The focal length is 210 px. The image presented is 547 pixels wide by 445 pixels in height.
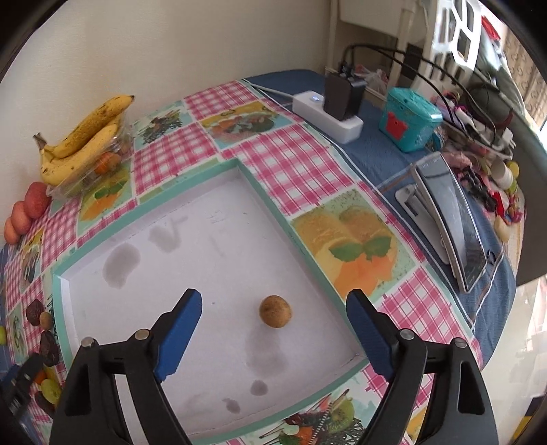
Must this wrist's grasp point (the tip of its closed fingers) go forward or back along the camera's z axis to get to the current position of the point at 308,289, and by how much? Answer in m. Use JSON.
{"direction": "forward", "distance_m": 0.050}

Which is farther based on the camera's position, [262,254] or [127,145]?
[127,145]

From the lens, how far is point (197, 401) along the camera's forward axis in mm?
134

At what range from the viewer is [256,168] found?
241 millimetres

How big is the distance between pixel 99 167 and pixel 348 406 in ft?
1.46

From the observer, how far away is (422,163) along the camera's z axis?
6.93 inches

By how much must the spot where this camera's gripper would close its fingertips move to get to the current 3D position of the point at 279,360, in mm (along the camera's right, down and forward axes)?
(5, 68, 23)

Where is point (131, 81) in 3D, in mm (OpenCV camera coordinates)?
(-279, -305, 259)

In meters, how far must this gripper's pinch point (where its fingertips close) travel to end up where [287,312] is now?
0.03

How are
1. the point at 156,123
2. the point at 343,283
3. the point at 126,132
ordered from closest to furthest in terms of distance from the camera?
1. the point at 343,283
2. the point at 126,132
3. the point at 156,123

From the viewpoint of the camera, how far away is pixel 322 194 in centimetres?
22.7

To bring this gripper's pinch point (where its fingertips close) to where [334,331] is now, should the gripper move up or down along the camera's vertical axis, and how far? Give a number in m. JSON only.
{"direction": "down", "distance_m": 0.046}

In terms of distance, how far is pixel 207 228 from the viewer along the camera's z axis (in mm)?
208

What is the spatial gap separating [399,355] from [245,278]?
0.476ft

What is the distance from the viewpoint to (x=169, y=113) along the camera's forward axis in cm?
32.6

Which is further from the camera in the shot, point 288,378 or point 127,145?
point 127,145

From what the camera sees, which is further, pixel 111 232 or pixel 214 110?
pixel 214 110

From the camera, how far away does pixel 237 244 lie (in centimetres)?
19.9

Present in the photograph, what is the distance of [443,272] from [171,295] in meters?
0.29

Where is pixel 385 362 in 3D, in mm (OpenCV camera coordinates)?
(42, 48, 60)

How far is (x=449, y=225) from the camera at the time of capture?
16.6 cm

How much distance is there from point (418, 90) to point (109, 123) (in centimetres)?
53.3

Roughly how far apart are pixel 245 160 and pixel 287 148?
0.185ft

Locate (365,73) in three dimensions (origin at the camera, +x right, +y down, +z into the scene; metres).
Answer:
(0.229, -0.396, 0.363)

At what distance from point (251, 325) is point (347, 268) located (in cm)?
10.2

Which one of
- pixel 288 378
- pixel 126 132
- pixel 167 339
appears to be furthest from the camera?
pixel 126 132

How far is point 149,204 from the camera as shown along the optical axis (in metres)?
0.20
